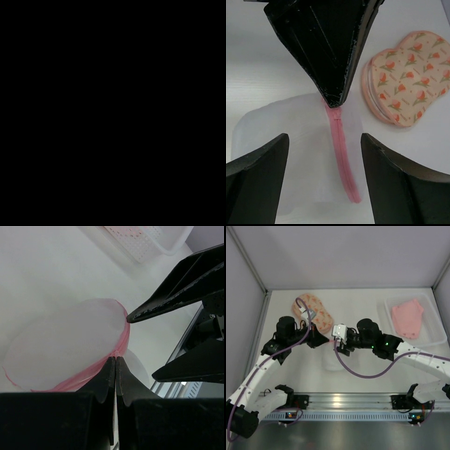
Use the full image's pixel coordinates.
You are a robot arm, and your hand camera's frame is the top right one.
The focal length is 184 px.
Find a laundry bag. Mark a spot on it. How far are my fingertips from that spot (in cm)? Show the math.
Where the fingertips would meet: at (324, 138), depth ~ 14.9 cm
Laundry bag: at (306, 144), depth ~ 36.4 cm
Ahead = object depth - fingertip depth = 36.4 - 14.9 = 21.5 cm
Right of the fingertips ~ -4.2 cm
Down from the fingertips ~ 4.2 cm
Total distance = sqrt(ahead**2 + right**2 + down**2) = sqrt(21.5**2 + (-4.2)**2 + 4.2**2) = 22.3 cm
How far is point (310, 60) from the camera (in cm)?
13.6
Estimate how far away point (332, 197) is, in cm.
34.9
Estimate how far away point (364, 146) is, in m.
0.149
